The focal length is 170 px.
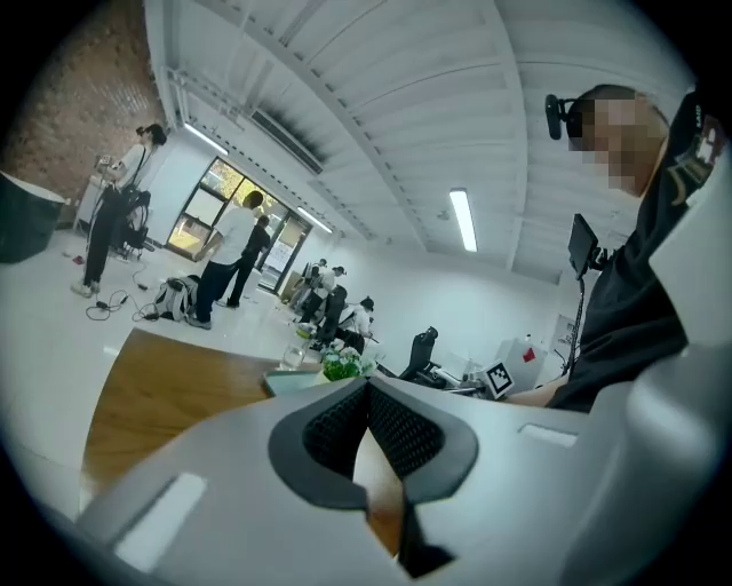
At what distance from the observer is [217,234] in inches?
56.67

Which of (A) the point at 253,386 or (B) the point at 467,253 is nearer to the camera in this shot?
(A) the point at 253,386

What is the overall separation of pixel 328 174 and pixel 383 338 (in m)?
3.534

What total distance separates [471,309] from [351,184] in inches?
127.32

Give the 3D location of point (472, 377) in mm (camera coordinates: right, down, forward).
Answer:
(242, 193, 331)

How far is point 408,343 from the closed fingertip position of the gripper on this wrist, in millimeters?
3406

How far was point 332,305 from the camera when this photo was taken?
260.8 cm

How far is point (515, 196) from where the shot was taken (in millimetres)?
1469

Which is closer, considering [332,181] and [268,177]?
[332,181]

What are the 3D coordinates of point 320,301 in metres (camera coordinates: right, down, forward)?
(-0.865, 0.184, 3.225)

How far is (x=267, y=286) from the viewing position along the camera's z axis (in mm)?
5157

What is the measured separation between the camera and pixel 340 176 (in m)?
2.889

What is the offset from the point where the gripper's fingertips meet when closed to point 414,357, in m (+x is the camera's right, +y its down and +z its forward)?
(0.596, 0.768, 1.924)

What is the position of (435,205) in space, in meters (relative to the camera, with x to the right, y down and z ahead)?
(1.093, -1.374, 2.461)

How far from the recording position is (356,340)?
275.2 centimetres

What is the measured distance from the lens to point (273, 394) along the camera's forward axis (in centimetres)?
37.3

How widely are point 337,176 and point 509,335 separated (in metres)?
4.160

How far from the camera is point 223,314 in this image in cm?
212.9

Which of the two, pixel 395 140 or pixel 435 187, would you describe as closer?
pixel 395 140

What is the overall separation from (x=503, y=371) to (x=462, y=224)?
2.198 meters

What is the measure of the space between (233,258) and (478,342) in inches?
146.50

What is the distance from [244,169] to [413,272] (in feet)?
16.836

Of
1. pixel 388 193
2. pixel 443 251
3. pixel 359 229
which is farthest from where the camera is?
pixel 359 229

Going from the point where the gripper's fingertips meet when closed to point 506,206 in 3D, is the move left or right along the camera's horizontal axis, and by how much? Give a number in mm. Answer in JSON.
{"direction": "right", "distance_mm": 1753}

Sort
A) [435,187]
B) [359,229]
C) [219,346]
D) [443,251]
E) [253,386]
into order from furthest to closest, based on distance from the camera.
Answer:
[359,229]
[443,251]
[435,187]
[219,346]
[253,386]

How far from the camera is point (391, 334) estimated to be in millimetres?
3530

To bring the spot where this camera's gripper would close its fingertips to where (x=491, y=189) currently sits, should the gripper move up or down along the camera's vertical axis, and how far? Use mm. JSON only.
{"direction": "up", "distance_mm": 1281}
